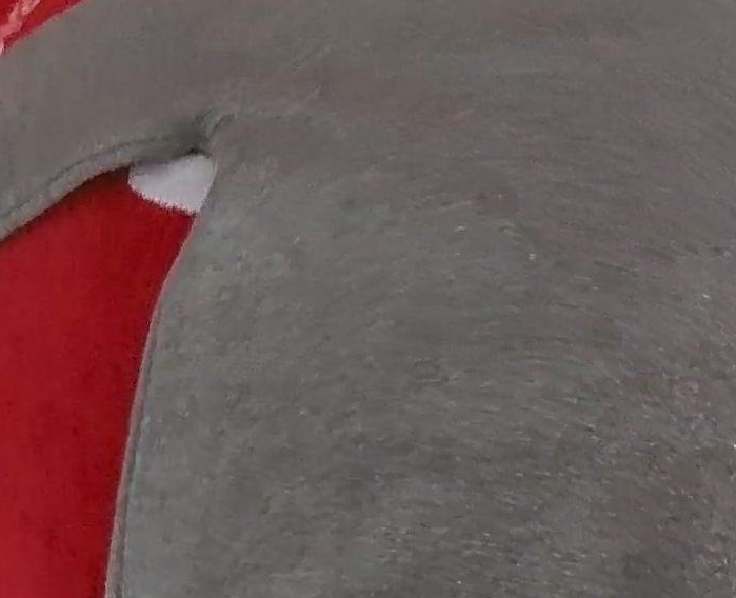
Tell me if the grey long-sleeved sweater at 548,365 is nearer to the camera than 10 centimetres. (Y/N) N
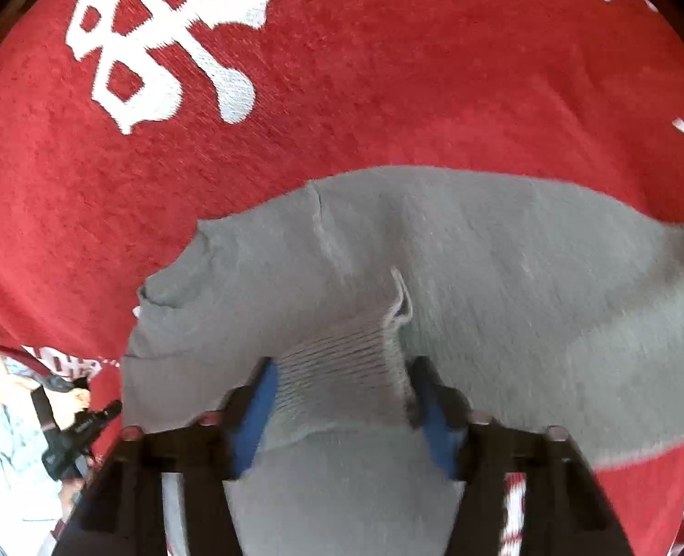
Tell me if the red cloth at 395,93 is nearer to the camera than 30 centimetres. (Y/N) Y
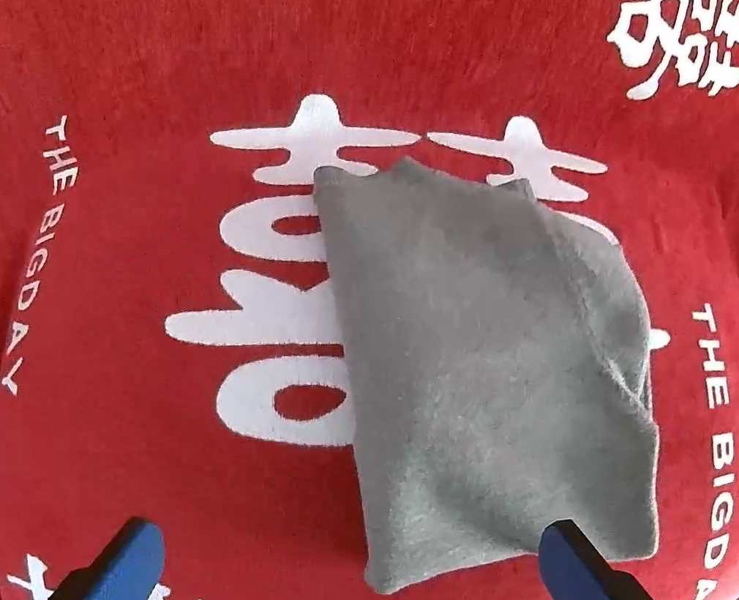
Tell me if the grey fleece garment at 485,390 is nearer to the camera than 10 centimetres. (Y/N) N
